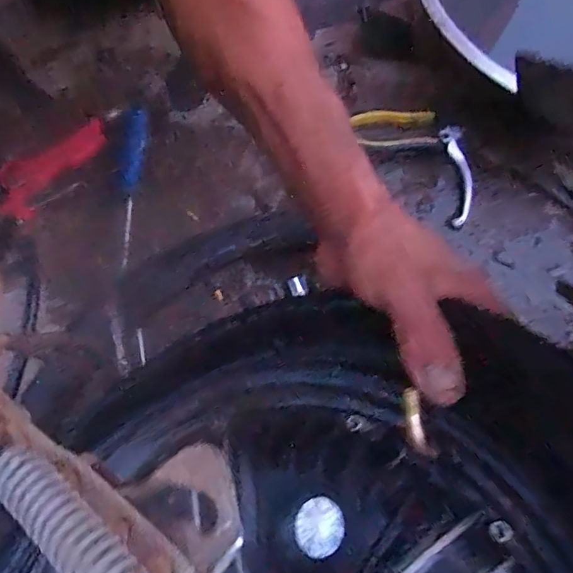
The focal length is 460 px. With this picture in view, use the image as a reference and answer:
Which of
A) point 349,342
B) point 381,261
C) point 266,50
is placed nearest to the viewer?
point 381,261

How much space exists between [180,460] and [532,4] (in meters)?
0.896

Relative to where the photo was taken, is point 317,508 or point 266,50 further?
point 266,50

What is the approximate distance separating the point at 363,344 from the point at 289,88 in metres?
0.162

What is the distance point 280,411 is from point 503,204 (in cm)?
33.1

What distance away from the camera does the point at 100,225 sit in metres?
0.447

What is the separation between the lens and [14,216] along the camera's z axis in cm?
44.0

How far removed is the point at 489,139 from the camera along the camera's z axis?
1.408ft

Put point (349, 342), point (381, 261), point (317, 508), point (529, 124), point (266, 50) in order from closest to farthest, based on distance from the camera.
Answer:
point (317, 508)
point (381, 261)
point (349, 342)
point (266, 50)
point (529, 124)

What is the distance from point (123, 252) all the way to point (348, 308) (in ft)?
0.872

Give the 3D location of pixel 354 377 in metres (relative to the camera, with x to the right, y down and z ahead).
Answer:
(0.035, 0.045, 0.242)

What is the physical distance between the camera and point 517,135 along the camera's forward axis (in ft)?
1.287

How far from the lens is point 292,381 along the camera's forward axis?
0.259 m

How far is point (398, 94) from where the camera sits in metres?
0.513

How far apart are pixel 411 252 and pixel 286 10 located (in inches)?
7.58

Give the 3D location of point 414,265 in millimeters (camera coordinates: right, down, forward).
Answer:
(65, -11, 230)

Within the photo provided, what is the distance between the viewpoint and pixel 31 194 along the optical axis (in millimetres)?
447

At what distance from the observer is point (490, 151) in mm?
435

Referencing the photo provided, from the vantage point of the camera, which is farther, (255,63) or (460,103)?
(460,103)

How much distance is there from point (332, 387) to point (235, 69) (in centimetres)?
20.8

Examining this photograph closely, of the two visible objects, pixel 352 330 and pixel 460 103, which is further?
pixel 460 103

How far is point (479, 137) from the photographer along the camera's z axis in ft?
1.445

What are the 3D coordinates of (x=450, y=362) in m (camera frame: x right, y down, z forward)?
(0.072, 0.033, 0.204)
